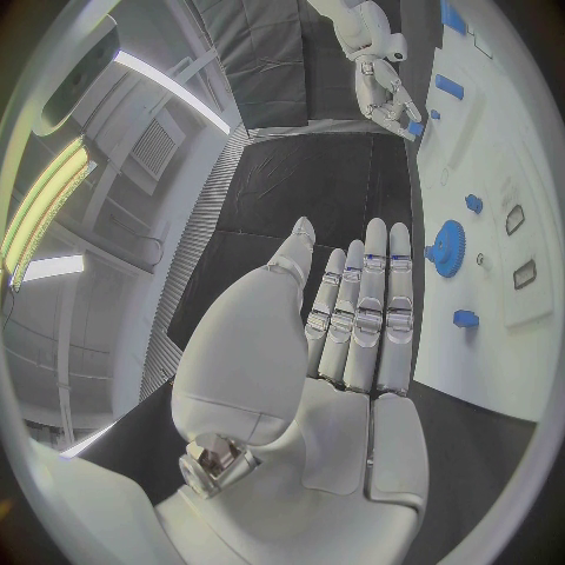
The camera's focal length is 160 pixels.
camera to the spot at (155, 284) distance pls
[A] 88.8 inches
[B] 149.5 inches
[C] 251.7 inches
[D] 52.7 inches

[D] 52.7 inches

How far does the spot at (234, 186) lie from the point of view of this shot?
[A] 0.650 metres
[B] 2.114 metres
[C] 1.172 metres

[C] 1.172 metres

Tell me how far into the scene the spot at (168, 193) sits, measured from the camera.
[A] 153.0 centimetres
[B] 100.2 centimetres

[A] 153.0 centimetres

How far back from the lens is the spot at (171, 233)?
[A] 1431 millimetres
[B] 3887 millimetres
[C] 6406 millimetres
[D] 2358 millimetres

[A] 1431 millimetres

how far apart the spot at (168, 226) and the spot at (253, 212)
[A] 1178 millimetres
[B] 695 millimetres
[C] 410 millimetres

[A] 1178 millimetres

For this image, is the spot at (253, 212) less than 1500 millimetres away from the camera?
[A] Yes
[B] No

[A] Yes

